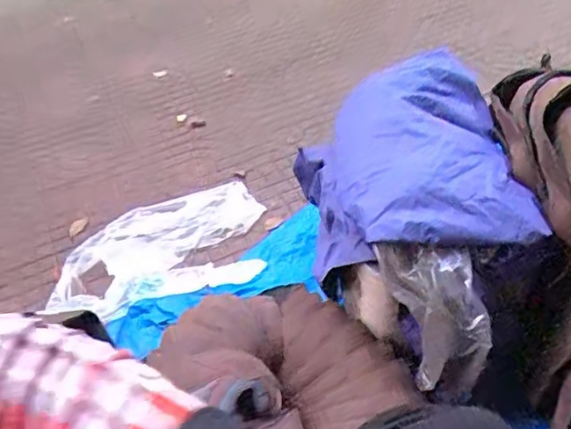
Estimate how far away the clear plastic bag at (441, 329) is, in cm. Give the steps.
Edges: (414, 243), (465, 401)
Physical span ≈ 21.1 cm
Span in pixels = √((465 − 414)² + (401 − 243)²) = 166 px
Focal length ≈ 540 px
Depth = focal length × physical span / span in pixels = 540 × 21.1 / 166 = 68.6 cm
